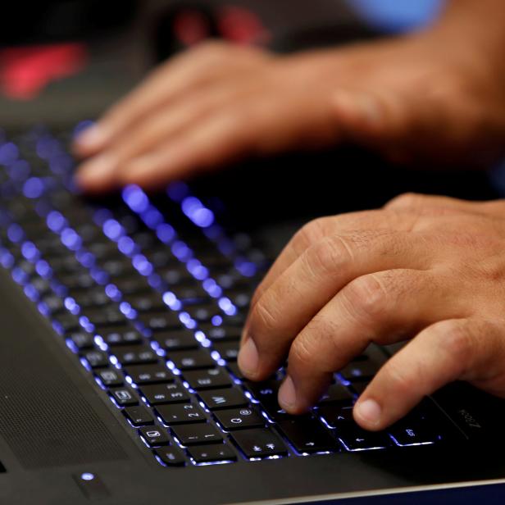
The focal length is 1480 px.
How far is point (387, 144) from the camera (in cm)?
75.5
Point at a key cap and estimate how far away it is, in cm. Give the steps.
Position in the image: (307, 435)
Endpoints: (278, 423), (338, 448)
Size in pixels = √((338 − 278)² + (448 − 423)²) = 65 px
Real size ≈ 2.3 cm
Distance from the camera = focal length × real size ÷ size in pixels = 1480 × 2.3 ÷ 65 = 52.4 cm
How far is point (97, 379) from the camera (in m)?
0.562
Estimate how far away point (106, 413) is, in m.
0.537
